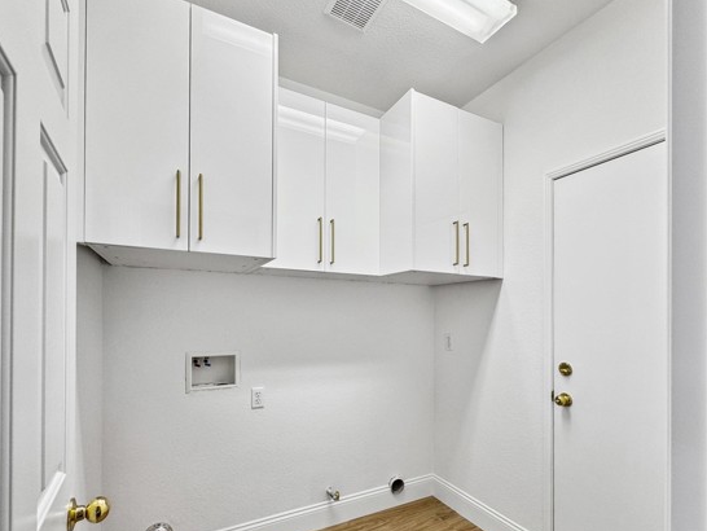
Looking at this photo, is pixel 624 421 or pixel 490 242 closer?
pixel 624 421

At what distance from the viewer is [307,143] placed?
197 cm

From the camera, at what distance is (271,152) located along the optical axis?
1.62 metres

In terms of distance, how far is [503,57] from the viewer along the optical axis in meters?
2.03

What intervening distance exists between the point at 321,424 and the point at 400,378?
616 millimetres

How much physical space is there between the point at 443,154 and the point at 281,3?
1046 millimetres

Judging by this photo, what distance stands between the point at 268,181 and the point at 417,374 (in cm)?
167

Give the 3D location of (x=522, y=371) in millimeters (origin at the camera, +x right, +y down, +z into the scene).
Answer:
(911, 571, 1976)

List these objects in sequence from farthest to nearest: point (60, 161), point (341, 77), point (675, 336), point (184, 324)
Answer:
point (341, 77), point (184, 324), point (60, 161), point (675, 336)

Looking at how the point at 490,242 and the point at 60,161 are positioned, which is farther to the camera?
the point at 490,242

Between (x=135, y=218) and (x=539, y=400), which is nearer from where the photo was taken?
(x=135, y=218)

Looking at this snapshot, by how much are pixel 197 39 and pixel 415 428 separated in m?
2.47

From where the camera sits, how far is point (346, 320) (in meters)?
2.32

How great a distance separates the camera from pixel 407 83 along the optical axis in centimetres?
225

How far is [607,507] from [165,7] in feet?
8.97

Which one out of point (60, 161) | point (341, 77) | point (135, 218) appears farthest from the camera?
point (341, 77)

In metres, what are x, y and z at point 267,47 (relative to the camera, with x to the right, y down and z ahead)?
(-0.37, -0.94, 1.64)

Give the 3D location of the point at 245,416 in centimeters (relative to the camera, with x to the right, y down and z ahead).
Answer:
(-58, 81, 197)

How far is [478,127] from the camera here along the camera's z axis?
2141 mm

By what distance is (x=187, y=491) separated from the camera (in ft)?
5.91

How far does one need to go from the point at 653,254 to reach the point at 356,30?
165cm

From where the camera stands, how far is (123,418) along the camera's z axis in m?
1.69

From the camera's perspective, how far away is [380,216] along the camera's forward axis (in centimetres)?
216
